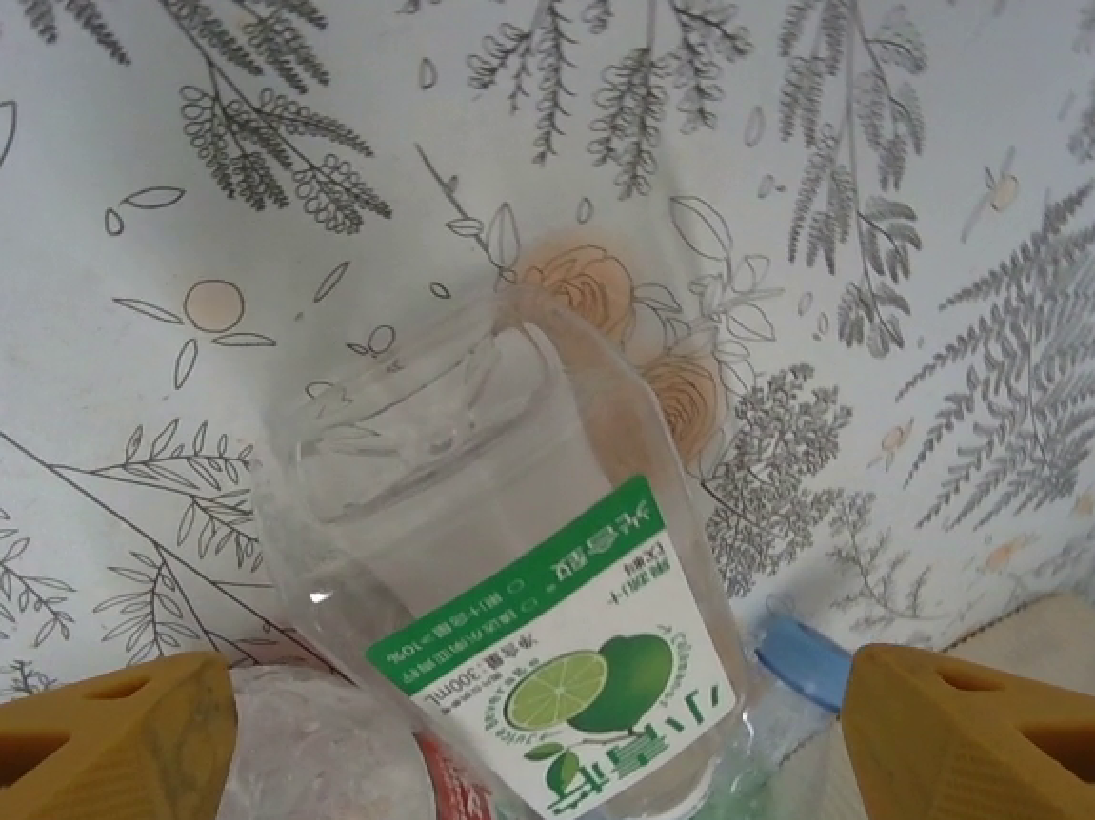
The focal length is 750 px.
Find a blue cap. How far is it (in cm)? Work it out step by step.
Location: (796, 655)
Edges: (786, 686), (821, 634)
Size in the image = sqrt((821 - 786)^2 + (686 - 634)^2) = 63 px
Real size: about 1.9 cm
Distance from the camera = focal length * real size / size in the image = 750 * 1.9 / 63 = 22.6 cm
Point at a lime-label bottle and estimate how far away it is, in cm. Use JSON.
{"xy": [549, 670], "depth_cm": 13.8}
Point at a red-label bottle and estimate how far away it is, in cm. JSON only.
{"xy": [397, 784], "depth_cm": 12.7}
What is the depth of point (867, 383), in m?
0.20
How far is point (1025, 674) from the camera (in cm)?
31.6
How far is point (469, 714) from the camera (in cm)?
13.5
